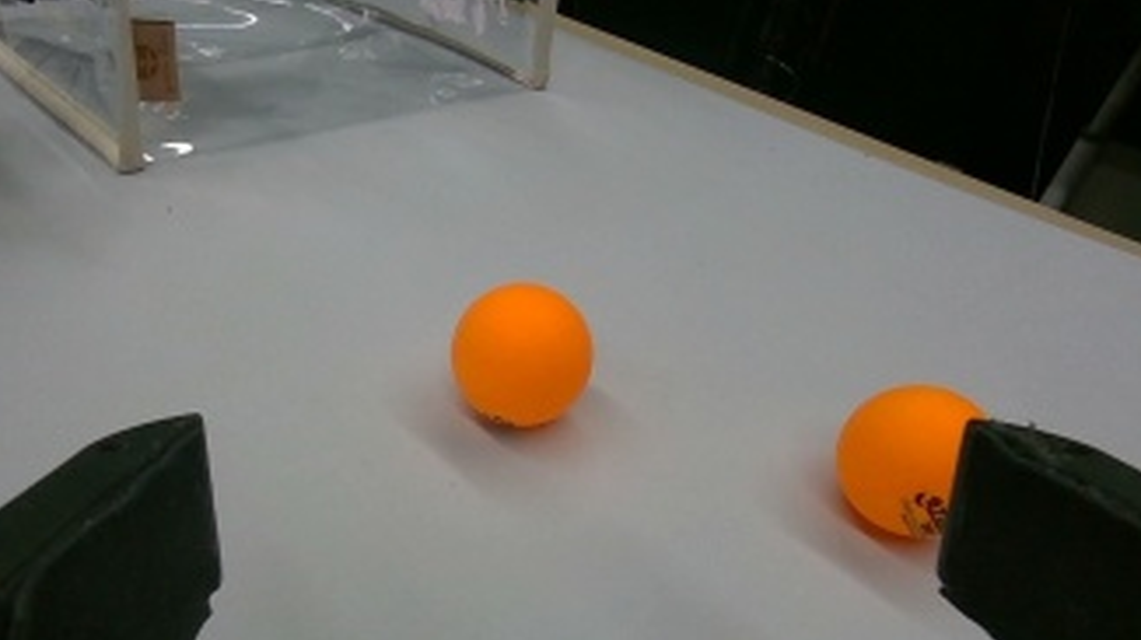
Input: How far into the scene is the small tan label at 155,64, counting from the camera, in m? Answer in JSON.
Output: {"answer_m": 0.299}
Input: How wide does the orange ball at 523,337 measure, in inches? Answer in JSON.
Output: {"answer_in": 1.5}
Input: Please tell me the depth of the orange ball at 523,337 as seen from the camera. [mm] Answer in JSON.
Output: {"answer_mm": 200}
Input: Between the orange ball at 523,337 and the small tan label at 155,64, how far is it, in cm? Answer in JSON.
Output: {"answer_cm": 21.0}
